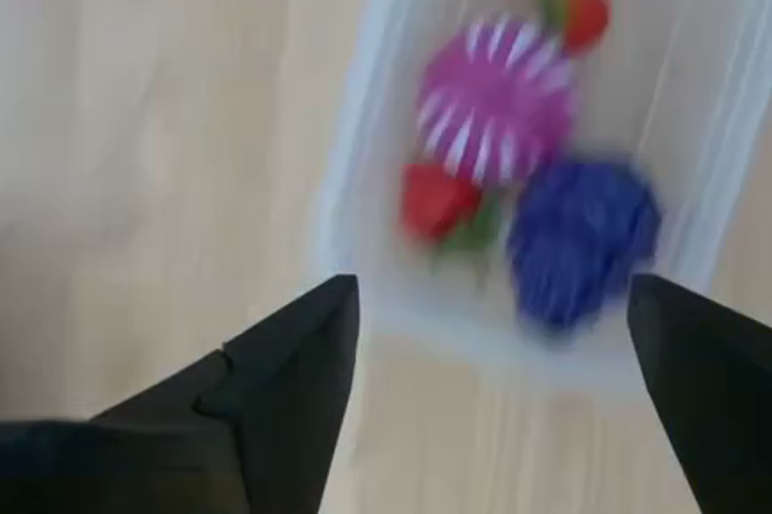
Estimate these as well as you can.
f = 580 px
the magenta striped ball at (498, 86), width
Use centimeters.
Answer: 5.2 cm
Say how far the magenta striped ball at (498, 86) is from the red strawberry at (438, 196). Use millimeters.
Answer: 43 mm
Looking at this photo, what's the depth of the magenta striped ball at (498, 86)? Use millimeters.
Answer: 182 mm
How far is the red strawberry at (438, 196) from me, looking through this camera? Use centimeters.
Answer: 19.9 cm
